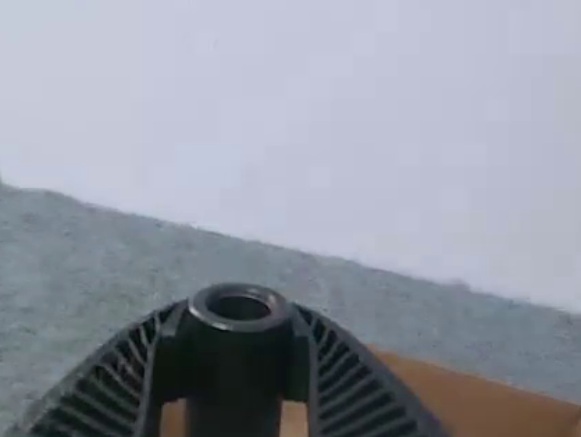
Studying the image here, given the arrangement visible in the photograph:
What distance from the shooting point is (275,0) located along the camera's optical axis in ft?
1.384

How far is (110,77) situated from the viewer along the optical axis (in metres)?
0.466

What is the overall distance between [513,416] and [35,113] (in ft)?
1.304

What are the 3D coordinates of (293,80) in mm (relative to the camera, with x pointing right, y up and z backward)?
(3, 98, -443)

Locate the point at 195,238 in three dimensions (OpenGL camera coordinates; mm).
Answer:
(-75, -16, -491)

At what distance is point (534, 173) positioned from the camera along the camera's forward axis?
0.437 meters

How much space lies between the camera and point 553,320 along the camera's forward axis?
46.3 centimetres

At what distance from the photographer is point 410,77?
427 mm

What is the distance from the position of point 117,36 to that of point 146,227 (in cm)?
14.8

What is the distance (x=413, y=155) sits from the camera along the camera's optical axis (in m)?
0.449

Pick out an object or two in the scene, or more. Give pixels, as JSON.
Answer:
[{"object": "sleeve", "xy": [232, 391]}]

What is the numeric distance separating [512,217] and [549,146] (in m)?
0.056

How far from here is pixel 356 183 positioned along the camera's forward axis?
467mm

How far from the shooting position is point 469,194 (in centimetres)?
45.3

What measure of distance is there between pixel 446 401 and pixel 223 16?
0.285 m
